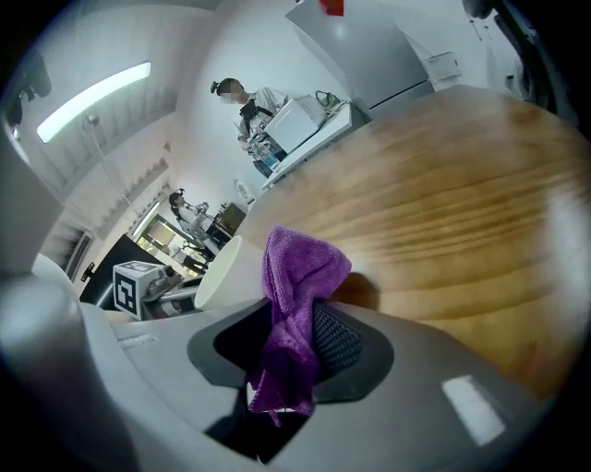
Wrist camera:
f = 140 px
- How far do you reckon the spot at pixel 191,130 is from the cloth at 297,314? Roughly is fine. Spell it out.
- Three hundred thirty-four centimetres.
- From this vantage point, how far off is the cloth at 297,314? Roughly is fine. Spell it out.
- Nine centimetres.
- need distance the spot at pixel 360,172 to the spot at pixel 301,267
Roughly is fine. Spell it out.
- Twenty-two centimetres.
